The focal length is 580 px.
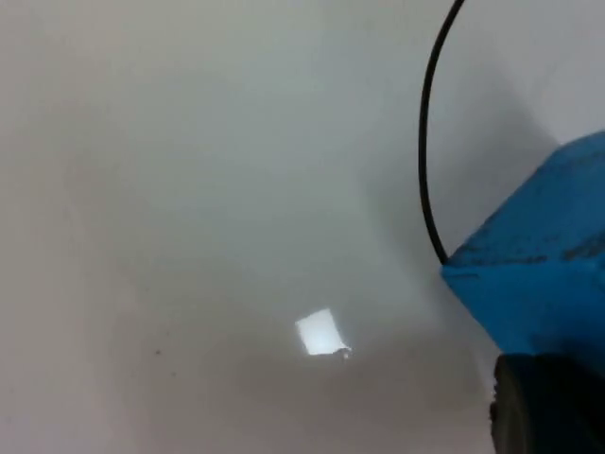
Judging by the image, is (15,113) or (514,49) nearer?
(15,113)

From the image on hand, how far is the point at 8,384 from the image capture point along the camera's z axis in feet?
0.392

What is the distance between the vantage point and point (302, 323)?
0.136 meters

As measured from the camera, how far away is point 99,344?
0.124 meters

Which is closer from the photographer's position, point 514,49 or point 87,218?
point 87,218

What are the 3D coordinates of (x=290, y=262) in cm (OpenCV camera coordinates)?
(-0.4, 0.6, 13.6)

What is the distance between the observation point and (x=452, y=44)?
15.3 cm

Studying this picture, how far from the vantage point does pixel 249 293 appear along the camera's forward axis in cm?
13.3

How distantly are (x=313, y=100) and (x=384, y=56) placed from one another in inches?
0.89

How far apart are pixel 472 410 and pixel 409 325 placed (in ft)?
0.086

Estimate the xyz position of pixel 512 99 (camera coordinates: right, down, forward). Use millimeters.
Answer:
(55, -37, 156)

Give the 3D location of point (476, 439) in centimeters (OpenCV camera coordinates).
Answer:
(4.2, 4.9, 14.3)

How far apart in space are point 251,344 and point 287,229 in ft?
0.092

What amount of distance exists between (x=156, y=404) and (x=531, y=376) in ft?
0.251

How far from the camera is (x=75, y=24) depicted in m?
0.130

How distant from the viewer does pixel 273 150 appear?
13.8 centimetres

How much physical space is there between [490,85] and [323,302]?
0.240 ft

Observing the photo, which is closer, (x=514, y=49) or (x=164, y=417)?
(x=164, y=417)

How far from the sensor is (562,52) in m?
0.161

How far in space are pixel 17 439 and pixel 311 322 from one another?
0.216 feet

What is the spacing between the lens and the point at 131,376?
12.5cm
